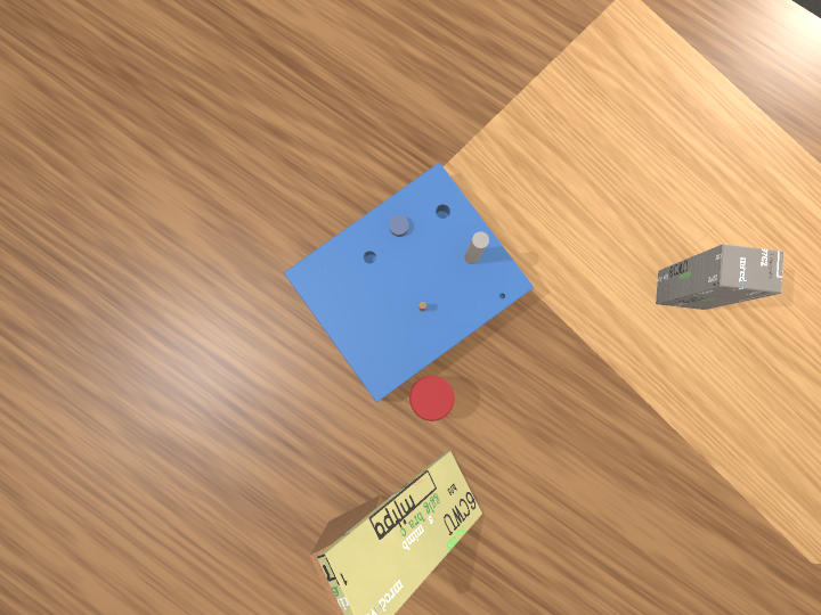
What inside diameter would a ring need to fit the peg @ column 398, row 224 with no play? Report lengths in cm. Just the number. 1.5
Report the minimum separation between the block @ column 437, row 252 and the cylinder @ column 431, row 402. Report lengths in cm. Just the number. 0.5
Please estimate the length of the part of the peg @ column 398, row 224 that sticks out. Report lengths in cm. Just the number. 0.9
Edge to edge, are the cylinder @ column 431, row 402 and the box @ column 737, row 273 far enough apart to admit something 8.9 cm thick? Yes
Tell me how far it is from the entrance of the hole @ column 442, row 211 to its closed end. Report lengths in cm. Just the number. 2.0
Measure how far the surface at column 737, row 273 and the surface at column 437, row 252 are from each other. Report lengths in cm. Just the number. 21.0
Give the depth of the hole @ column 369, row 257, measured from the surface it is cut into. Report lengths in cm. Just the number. 1.5
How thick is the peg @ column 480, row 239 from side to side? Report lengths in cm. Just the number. 1.1
